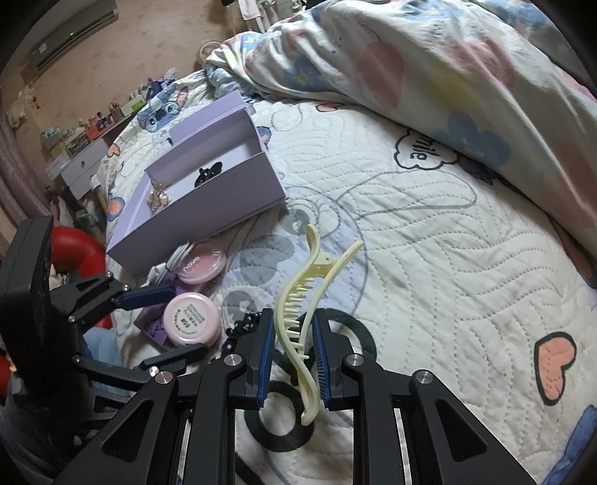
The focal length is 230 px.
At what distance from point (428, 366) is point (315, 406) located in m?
0.081

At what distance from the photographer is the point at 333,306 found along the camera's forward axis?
168mm

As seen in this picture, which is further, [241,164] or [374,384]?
[241,164]

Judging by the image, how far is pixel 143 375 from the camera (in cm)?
10.8

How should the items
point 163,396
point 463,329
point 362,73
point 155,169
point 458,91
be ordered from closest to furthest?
point 163,396 → point 463,329 → point 458,91 → point 362,73 → point 155,169

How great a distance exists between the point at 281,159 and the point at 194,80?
2.639 ft

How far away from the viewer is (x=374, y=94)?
10.83 inches

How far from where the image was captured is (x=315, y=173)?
0.255 metres

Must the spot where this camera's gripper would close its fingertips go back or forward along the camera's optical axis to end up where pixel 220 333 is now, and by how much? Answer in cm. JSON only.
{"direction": "forward", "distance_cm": 4.6}

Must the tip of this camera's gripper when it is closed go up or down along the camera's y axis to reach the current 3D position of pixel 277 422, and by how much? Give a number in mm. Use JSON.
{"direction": "down", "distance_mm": 74}

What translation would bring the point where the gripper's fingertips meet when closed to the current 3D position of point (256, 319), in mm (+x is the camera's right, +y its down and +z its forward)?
(-29, 11, 34)

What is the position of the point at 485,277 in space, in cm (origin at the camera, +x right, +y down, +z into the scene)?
(15.5, 1.8, 13.8)

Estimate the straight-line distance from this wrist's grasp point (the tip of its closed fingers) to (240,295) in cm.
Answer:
8.0

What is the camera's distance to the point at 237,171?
19.2cm

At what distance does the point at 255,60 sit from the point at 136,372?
2.458 ft

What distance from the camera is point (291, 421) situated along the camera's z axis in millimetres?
121

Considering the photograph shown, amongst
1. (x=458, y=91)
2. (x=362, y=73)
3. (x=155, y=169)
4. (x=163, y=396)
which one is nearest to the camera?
(x=163, y=396)

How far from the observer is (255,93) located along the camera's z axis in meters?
0.571

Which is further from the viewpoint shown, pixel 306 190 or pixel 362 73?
pixel 362 73

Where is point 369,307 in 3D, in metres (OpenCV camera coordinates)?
(0.056, 0.039, 0.160)

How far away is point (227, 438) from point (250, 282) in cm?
15.8

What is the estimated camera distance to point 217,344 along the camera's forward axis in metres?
0.171

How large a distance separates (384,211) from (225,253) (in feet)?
0.528

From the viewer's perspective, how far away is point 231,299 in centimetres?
19.3

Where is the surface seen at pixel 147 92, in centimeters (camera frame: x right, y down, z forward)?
(-104.9, -116.5, 108.5)

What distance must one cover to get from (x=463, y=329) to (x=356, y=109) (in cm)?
36.0

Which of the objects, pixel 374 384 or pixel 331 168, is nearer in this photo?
pixel 374 384
